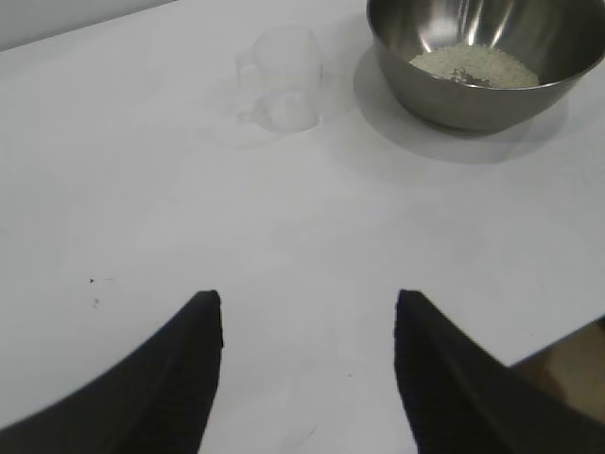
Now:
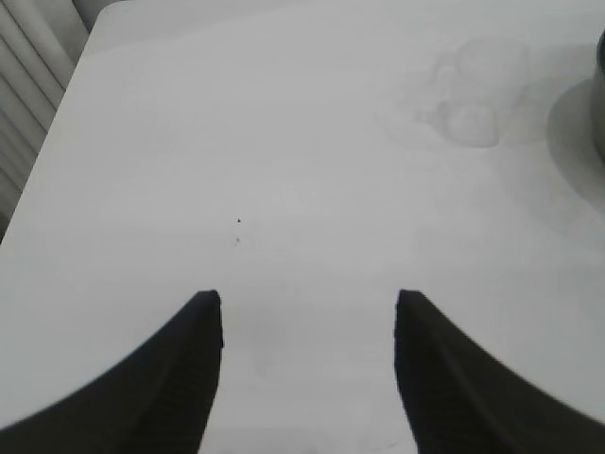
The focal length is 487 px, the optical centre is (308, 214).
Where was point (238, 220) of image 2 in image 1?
[92, 281]
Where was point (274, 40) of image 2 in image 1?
[68, 83]
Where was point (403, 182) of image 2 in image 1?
[245, 184]
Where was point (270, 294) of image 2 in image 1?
hidden
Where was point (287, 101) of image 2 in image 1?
[103, 142]
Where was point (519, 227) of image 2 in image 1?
[359, 190]
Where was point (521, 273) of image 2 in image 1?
[374, 230]
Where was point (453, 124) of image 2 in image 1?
[273, 116]
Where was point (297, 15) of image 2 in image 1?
[84, 52]
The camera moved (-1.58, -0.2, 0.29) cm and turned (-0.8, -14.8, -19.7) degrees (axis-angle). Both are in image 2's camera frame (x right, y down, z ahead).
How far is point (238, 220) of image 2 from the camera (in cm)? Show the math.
Same point in image 1: (92, 281)
Lens distortion: small
With the camera's turn undone = (92, 281) rotated by (0.8, 14.8, 19.7) degrees = (220, 219)
Parallax in x = 220 - 238 = -18 px
Pixels from centre = 220 - 308 = -88 px
Depth = (focal length * move right - pixels from centre * move ahead) / parallax = (487 * (-1.58) - (-88) * 0.29) / (-18) = (-769.46 - (-25.52)) / (-18) = -743.94 / (-18) = 41.3 cm
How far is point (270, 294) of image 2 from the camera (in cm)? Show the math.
Same point in image 1: hidden, so can't triangulate
Depth by eye ≈ 37.9 cm
